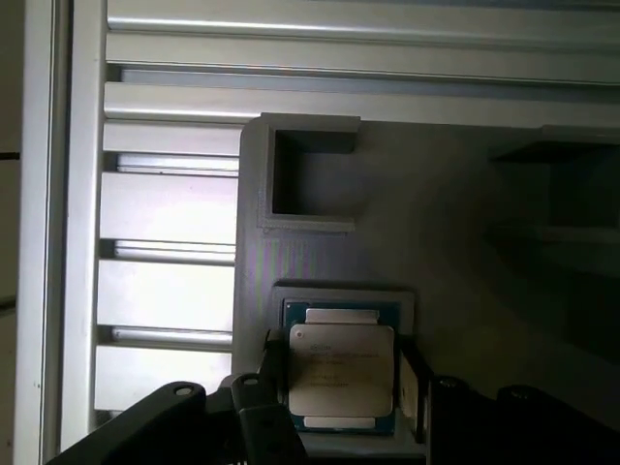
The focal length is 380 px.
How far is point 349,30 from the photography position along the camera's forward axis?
0.169 metres

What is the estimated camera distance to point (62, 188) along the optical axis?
6.90 inches

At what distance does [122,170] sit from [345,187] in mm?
102

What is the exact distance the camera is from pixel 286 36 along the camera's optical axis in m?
0.171

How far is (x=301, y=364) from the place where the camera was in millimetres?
154

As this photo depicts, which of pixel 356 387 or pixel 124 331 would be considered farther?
pixel 124 331

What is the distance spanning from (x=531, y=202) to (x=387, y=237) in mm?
64

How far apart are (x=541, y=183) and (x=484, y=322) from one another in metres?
0.065

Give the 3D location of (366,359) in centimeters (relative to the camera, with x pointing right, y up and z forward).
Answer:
(2.2, -4.9, 15.4)

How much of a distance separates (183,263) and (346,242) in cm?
7.4

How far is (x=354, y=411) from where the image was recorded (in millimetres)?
155

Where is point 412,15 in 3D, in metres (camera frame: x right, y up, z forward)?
(0.045, 0.098, 0.168)

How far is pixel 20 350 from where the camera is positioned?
0.569 feet

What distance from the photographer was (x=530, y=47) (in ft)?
0.551

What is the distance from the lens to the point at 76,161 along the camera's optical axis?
17.2 cm

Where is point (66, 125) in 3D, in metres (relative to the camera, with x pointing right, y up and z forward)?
(-0.112, 0.051, 0.174)

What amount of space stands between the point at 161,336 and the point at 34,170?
0.094 meters

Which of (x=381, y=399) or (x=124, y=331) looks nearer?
(x=381, y=399)

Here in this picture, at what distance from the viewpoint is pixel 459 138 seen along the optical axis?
0.540 ft

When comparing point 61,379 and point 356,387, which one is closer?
point 356,387

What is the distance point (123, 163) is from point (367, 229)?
11.4cm
